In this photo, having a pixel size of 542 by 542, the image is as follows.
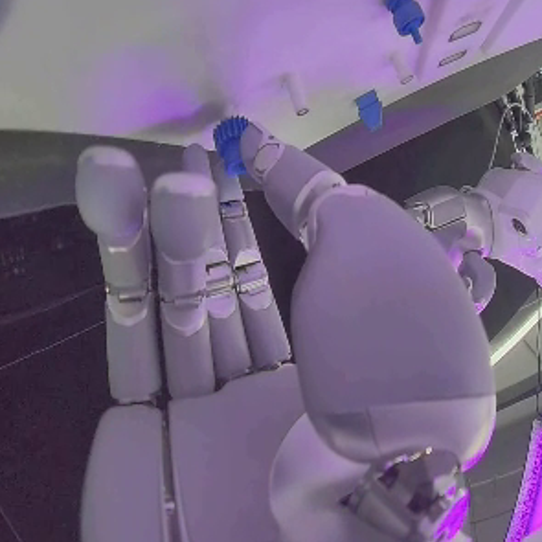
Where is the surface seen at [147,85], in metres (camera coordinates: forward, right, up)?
(0.087, -0.055, 0.061)

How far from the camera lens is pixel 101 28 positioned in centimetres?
5.1

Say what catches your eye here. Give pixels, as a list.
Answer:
- small blue gear (230, 140)

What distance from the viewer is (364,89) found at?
168mm

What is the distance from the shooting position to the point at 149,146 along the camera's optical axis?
137 millimetres

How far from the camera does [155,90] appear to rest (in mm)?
92

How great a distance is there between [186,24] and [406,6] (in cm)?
9.3

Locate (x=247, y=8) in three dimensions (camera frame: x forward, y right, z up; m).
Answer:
(0.068, -0.011, 0.074)

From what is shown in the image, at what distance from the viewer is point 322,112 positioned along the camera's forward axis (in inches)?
7.55

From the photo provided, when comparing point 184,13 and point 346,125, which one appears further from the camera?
point 346,125

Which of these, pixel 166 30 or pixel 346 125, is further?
pixel 346 125

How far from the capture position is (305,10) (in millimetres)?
76

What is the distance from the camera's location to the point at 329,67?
0.124 metres

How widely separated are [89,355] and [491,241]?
0.826 meters

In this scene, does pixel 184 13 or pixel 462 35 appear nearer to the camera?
pixel 184 13

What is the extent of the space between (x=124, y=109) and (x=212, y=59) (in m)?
0.045

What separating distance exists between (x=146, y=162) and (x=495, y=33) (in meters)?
0.272

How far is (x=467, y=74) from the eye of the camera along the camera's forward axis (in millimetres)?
187
